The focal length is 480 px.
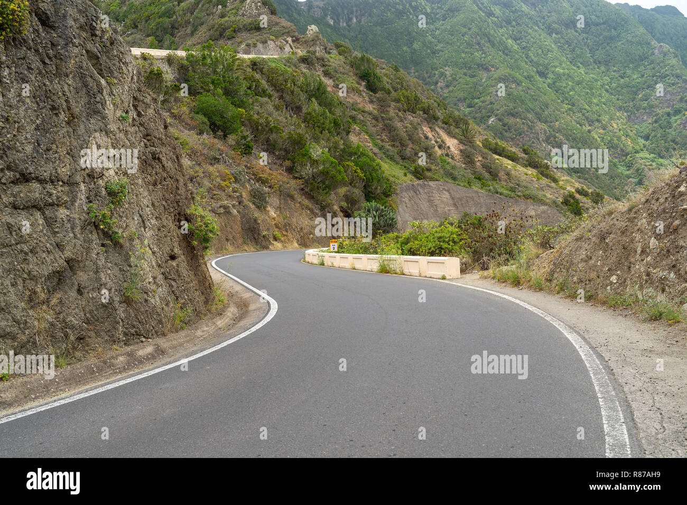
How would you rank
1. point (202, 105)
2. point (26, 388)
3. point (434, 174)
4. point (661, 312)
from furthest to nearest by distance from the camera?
1. point (434, 174)
2. point (202, 105)
3. point (661, 312)
4. point (26, 388)

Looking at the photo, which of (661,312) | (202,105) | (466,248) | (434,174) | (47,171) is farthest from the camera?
(434,174)

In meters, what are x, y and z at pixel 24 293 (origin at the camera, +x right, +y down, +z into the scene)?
(-3.73, 0.48, 5.62)

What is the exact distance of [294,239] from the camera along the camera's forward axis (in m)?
45.8

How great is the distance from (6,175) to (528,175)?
260ft

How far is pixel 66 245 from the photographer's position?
623 centimetres

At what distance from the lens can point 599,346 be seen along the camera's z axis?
21.5 ft

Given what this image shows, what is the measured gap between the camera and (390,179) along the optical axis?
6056 centimetres

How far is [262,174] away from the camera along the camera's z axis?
45.9m

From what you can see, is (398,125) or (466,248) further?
(398,125)

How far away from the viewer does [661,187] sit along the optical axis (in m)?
9.73

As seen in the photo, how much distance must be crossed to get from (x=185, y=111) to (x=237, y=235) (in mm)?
13998

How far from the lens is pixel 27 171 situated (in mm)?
5898

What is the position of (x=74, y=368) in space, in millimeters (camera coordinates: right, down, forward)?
(-3231, 1398, 5766)

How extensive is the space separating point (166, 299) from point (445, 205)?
5798cm

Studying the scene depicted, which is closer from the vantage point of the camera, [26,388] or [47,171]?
[26,388]

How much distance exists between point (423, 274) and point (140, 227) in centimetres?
1149

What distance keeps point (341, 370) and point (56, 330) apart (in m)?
3.54

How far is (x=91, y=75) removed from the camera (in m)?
7.21

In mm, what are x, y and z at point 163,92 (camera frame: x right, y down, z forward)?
(-15398, -13684, 41000)

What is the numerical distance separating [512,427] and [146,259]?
6113mm

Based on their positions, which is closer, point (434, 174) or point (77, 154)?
point (77, 154)

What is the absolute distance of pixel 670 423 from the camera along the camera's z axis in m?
3.89
